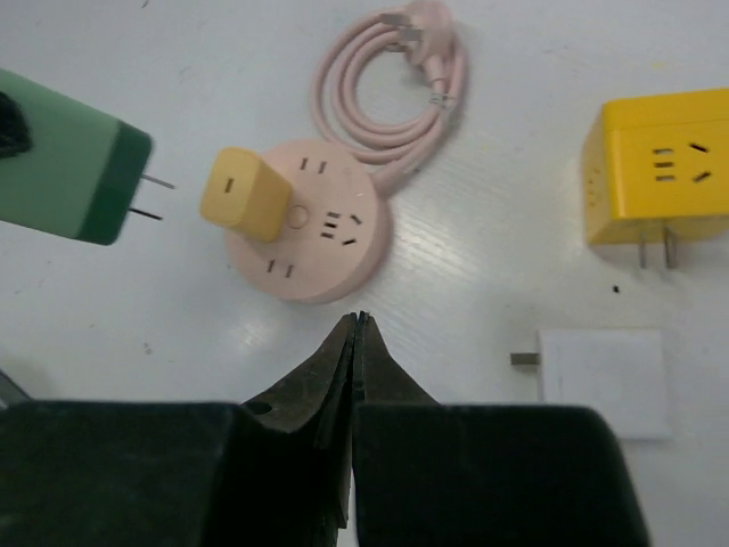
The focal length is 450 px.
1. Scanning this photo from bottom to top, which of the white adapter block at pixel 608,370 or the plug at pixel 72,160 do you reach last?
1: the plug
2: the white adapter block
1
2. If you widened the canvas to add room next to the white adapter block at pixel 608,370 on the side away from the yellow cube socket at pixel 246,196, which edge would you extend, left or right?
1: left
2: right
2
3. Where should a robot be, left or right of the yellow cube socket, to pull it away from the side edge of the picture it's nearest?
1: right
2: left
1
4. Sorting the image centre and the plug by x ascending, which comes first, the object or the centre?
1: the centre
2: the object
2
5. Putting the plug and the white adapter block at pixel 608,370 in a lunchbox without changing their sideways order in the image, on which side does the white adapter block at pixel 608,370 end up: right or left?
1: left
2: right
2
6. At a constant speed, which of the white adapter block at pixel 608,370 or the plug would the camera reach sooner if heading straight for it?
1: the plug
2: the white adapter block
1
